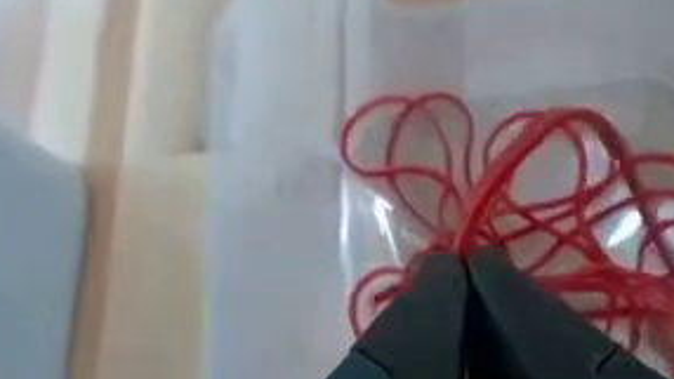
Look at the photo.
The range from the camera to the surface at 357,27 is 28 centimeters.
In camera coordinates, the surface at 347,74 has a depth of 28 centimeters.
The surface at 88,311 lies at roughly 28 centimeters from the camera.
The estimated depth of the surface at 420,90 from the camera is 27 centimeters.
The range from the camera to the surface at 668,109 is 23 centimeters.
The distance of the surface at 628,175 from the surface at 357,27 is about 11 centimeters.
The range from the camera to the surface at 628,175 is 23 centimeters.
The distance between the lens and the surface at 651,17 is 24 centimeters.
